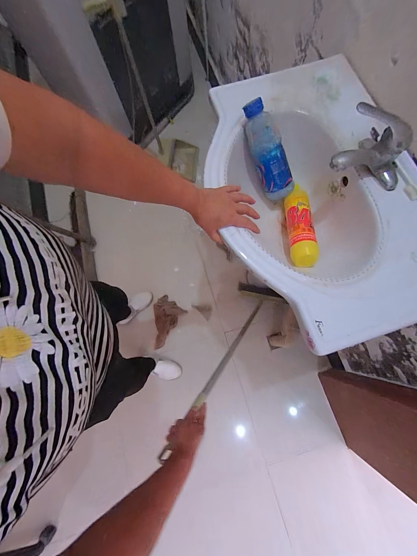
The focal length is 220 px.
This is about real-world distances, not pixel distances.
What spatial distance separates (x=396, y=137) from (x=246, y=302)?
2.968ft

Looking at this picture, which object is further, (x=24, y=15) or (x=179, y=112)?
(x=179, y=112)

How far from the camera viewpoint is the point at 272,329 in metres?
1.24

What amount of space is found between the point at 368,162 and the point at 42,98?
52.6cm

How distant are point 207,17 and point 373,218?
2.05 metres

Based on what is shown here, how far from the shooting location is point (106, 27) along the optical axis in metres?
1.04

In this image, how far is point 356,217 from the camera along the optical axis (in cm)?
48.3

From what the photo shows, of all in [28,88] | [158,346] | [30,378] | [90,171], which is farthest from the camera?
[158,346]

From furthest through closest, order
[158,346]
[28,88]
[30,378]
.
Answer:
[158,346] > [28,88] > [30,378]

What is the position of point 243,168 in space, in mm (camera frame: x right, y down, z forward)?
(85, -263, 542)

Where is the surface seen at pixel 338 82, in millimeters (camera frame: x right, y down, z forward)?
(311, -465, 531)

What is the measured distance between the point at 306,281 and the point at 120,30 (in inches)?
55.14

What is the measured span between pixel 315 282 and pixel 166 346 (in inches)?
39.12

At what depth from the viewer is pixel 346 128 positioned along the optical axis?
1.658 feet

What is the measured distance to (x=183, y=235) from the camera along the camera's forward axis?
1365 mm

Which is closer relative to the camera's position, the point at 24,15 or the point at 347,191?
the point at 347,191

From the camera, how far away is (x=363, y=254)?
44.0cm

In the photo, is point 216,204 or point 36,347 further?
point 216,204

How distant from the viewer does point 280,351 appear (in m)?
1.25

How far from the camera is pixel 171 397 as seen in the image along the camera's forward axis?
1091 millimetres

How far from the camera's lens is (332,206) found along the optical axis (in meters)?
0.55

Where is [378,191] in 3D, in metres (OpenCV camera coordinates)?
(0.355, -0.179, 0.461)

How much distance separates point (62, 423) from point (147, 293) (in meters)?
1.13
